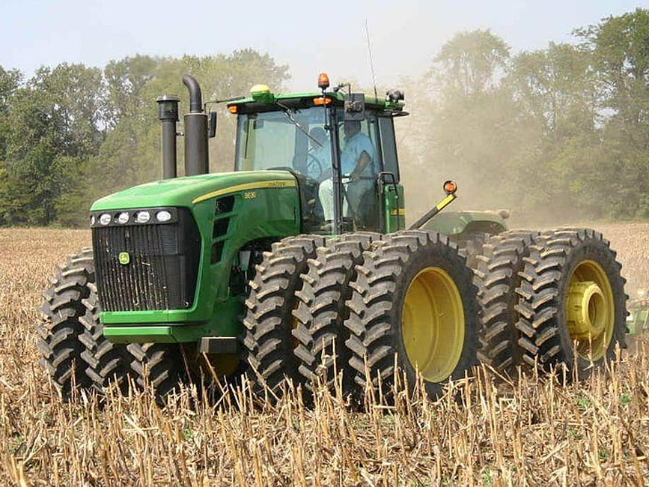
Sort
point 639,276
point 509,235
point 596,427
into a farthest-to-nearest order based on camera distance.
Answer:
point 639,276 → point 509,235 → point 596,427

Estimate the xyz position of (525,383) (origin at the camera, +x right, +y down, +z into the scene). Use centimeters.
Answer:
(129, 90, 1239)

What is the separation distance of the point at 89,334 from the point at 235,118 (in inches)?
139

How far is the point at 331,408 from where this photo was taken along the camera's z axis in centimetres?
1048

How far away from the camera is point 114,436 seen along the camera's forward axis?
9872 millimetres

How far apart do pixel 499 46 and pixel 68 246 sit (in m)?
16.7

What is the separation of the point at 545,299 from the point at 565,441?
6176 mm

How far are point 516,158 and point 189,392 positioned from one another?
59.7m

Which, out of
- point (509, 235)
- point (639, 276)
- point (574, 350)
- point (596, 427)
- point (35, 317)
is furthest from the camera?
point (639, 276)

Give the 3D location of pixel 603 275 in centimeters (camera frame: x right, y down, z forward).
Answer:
(245, 28, 1699)

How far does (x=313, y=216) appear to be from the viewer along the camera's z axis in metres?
15.4

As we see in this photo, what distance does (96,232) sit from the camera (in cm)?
1361

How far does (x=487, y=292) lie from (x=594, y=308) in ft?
5.95

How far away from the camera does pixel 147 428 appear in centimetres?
950

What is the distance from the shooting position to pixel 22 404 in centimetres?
1352

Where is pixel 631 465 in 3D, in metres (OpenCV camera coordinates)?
(1.44, 1.04, 9.05)

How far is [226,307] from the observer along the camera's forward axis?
13.5m

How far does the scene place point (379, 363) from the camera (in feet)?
40.9

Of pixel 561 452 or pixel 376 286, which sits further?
pixel 376 286

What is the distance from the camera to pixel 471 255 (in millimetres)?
16723

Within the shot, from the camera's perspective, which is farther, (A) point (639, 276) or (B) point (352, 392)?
(A) point (639, 276)

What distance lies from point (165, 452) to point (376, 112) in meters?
7.62

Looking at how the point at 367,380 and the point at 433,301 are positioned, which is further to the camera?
the point at 433,301
